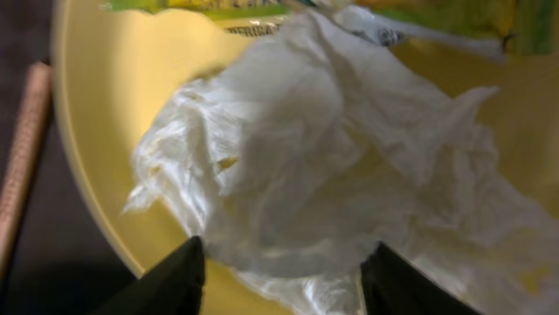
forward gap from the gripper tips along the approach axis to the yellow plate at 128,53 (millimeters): 34
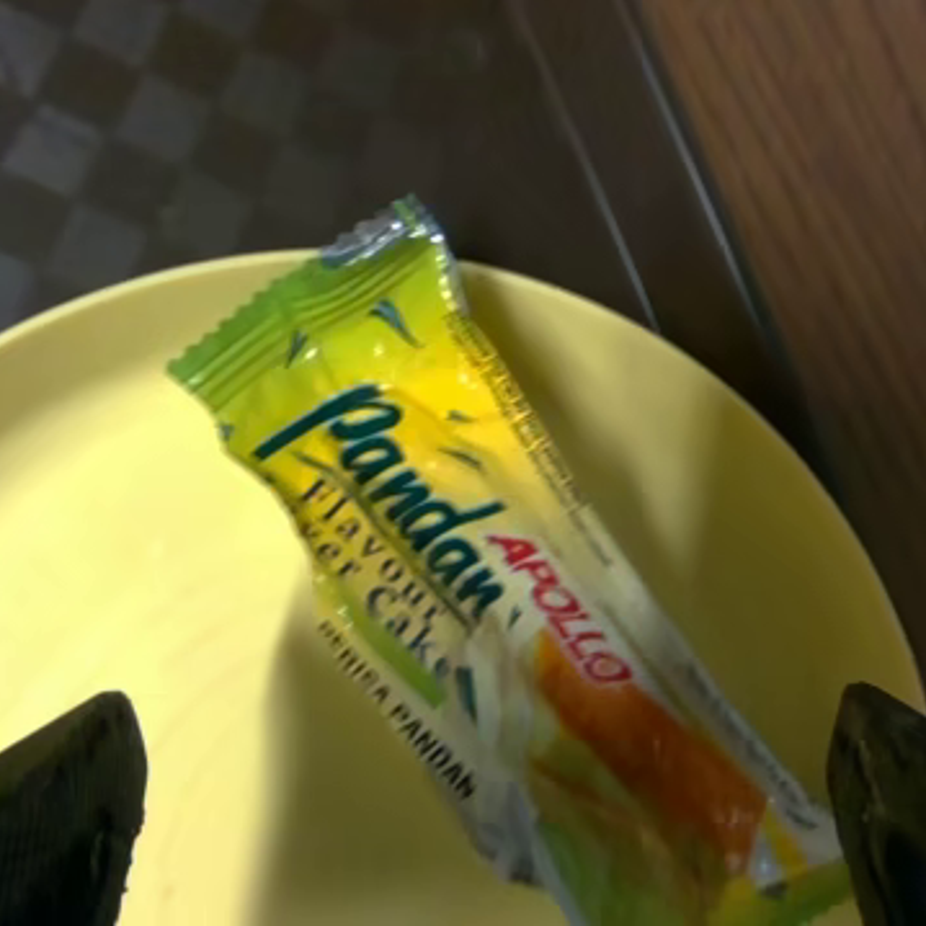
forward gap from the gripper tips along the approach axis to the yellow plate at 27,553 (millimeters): 31
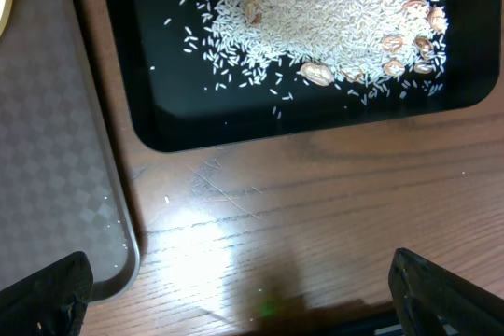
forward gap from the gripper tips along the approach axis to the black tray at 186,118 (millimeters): 182
